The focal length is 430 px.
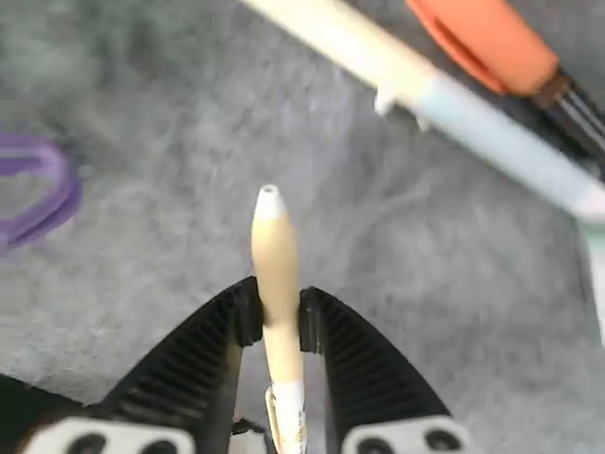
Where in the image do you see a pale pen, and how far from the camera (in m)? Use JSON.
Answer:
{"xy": [426, 89], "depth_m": 0.124}

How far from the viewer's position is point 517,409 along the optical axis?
0.777ft

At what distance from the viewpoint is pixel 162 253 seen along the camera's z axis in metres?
0.188

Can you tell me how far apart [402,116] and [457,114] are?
18 mm

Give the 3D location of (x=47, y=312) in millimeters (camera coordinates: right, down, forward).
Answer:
(-129, 47, 223)

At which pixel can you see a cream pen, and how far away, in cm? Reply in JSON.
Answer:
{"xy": [270, 237], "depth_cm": 11.2}

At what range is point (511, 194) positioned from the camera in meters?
0.153

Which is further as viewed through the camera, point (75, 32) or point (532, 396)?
point (532, 396)

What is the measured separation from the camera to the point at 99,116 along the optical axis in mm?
149

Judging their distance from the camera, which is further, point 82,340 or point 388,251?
point 82,340

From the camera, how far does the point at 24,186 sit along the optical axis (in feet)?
0.563

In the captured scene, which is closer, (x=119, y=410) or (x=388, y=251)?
(x=119, y=410)

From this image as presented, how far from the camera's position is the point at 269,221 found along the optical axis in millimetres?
111

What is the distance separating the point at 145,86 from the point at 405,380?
0.384 ft

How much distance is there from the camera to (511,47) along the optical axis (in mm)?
118

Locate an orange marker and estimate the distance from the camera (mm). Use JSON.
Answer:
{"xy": [487, 38], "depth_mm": 117}

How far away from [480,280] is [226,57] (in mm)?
132

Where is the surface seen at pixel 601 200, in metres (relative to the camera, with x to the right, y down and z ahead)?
(0.100, -0.007, 0.141)

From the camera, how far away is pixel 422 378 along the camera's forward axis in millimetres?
91

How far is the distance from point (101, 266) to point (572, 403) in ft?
0.819
